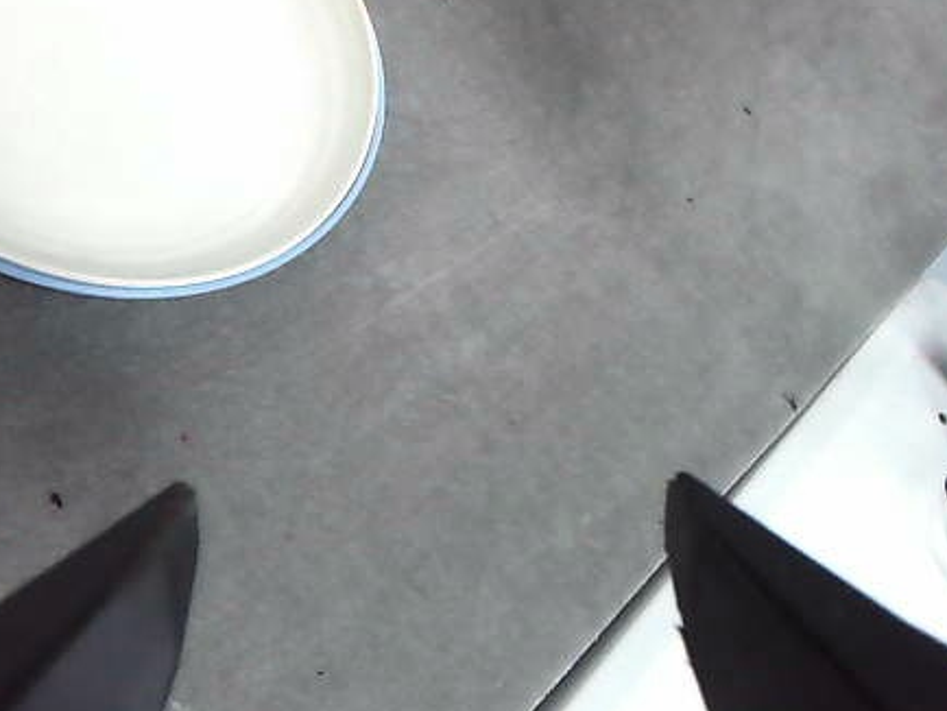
To center on the blue plate at 116,284, the arm must translate left.
In the camera picture, the vertical way to aim at the white plate at 73,16 is up.
To center on the white plate at 73,16, the arm must translate left.
Moving straight along its axis, the tool tip reaches the level of the white plate at 73,16 after 0.270 m.
